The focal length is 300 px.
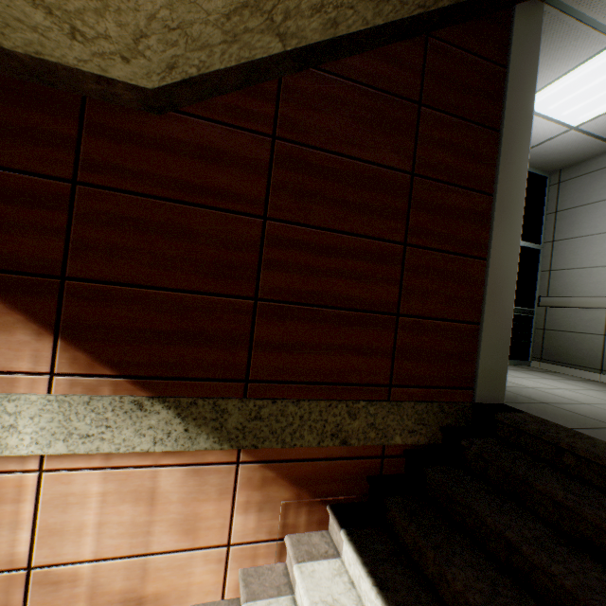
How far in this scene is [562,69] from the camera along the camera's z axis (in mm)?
3107

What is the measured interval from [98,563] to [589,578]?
231 cm

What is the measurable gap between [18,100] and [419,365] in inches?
109

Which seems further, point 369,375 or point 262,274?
point 369,375

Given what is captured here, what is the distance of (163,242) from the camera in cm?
170

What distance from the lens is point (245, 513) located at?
1.86 meters

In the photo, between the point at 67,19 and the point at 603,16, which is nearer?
the point at 67,19

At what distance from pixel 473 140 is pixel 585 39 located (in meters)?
1.80

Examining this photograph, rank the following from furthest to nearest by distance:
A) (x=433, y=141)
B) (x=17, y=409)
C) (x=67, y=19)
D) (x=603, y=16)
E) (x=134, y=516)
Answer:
(x=603, y=16), (x=433, y=141), (x=134, y=516), (x=17, y=409), (x=67, y=19)

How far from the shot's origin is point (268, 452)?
1896 mm

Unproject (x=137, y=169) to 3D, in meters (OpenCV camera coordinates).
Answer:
(-0.90, -0.73, 1.66)

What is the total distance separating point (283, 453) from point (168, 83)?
2142 mm

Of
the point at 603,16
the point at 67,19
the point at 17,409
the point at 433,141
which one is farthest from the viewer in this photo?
the point at 603,16

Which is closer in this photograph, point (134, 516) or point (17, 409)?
point (17, 409)

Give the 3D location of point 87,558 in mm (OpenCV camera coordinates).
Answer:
(-1158, 1372, 1629)

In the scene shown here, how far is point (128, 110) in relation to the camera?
164 cm

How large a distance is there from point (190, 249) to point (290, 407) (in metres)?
1.13

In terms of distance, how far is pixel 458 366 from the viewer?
2.29 metres

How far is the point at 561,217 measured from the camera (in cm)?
492

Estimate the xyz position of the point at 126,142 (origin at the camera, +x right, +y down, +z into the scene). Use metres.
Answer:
(-0.96, -0.87, 1.64)

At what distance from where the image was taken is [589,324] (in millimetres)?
4406

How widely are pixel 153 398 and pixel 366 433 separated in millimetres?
1362

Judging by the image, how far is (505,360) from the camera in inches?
93.9
